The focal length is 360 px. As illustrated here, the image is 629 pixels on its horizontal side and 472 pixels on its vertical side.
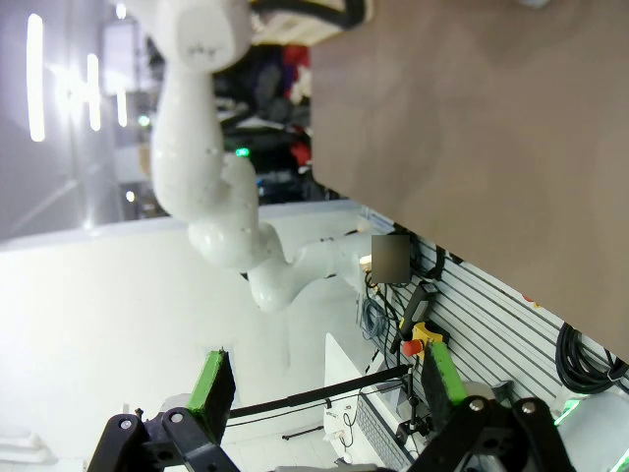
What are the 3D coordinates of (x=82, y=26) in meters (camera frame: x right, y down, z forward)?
(-1.174, -1.075, 1.252)

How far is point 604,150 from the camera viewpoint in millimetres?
274

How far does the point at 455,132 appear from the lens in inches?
19.22

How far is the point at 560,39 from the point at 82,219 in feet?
6.402

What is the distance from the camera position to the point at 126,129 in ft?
4.893

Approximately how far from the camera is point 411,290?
80.1cm

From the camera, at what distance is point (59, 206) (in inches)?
58.99

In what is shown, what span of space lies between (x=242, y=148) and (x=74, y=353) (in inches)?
52.84

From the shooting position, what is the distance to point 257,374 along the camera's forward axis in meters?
1.759

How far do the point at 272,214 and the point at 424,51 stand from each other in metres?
1.135

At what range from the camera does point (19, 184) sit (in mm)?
1407

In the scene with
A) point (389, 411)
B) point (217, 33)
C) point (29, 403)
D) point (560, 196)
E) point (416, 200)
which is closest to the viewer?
point (217, 33)

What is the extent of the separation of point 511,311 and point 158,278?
54.61 inches

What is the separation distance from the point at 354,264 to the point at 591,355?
57.5 cm

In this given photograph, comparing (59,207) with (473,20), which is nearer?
(473,20)

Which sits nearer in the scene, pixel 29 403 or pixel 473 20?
pixel 473 20

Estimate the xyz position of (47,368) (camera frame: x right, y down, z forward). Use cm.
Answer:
(-145.5, 66.5, 144.1)

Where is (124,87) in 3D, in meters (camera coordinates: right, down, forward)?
(-0.935, -0.750, 1.423)

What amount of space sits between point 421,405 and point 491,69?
2.299 feet

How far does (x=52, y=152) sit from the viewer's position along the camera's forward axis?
1407 mm

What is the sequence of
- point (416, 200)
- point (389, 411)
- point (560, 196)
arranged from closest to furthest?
point (560, 196) < point (416, 200) < point (389, 411)

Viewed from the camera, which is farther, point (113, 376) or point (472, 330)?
point (113, 376)

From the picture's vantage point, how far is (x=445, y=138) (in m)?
0.513
